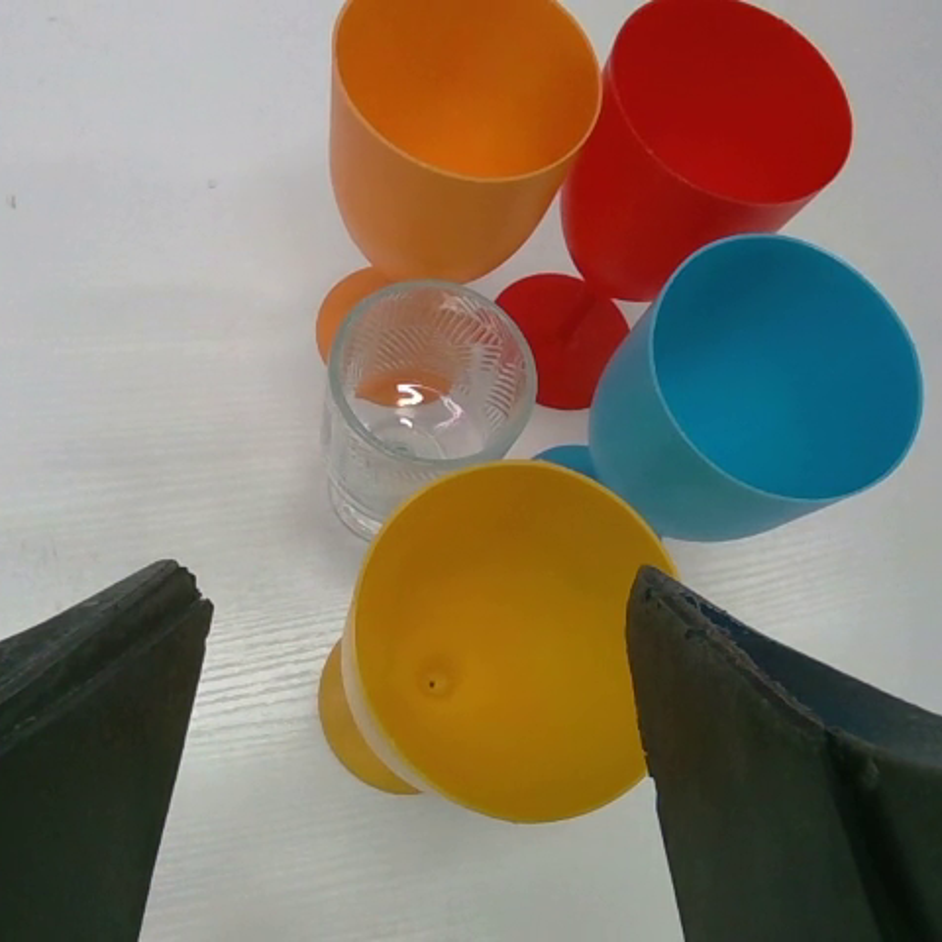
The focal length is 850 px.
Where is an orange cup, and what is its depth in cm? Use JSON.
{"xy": [464, 73], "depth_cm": 29.5}
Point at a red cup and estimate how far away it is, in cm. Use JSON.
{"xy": [717, 146], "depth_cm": 30.4}
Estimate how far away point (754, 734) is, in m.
0.086
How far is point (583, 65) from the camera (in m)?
0.263
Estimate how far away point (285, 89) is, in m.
0.441
